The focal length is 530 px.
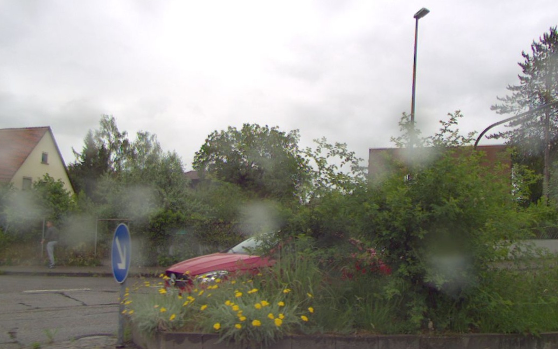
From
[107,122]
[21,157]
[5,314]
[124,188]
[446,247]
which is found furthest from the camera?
[107,122]

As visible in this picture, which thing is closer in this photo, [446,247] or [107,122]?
[446,247]

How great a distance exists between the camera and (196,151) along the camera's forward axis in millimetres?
65040

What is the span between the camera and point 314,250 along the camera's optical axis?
21.0 ft

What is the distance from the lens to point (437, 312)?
5349mm

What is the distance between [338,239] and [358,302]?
1103mm

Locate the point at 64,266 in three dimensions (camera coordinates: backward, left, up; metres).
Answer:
(-17.53, 7.37, -3.03)

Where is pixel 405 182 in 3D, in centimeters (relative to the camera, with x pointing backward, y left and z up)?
(-592, -137, -10)

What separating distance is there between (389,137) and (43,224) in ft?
60.8

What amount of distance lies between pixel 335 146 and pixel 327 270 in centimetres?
144

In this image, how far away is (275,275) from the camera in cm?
555

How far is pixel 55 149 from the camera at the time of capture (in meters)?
47.9

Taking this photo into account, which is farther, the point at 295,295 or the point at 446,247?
the point at 446,247

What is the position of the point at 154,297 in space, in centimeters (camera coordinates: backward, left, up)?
(-523, 126, -120)

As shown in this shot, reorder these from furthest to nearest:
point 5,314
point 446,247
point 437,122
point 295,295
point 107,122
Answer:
1. point 107,122
2. point 5,314
3. point 437,122
4. point 446,247
5. point 295,295

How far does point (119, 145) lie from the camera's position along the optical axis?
72583mm

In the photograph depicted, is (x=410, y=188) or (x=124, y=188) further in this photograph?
(x=124, y=188)

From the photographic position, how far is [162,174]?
20983mm

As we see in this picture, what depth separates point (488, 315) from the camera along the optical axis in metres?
5.33

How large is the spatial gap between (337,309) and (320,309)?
346mm

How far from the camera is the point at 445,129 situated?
6.25m

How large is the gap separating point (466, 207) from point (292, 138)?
2471 inches

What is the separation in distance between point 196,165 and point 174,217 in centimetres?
4482
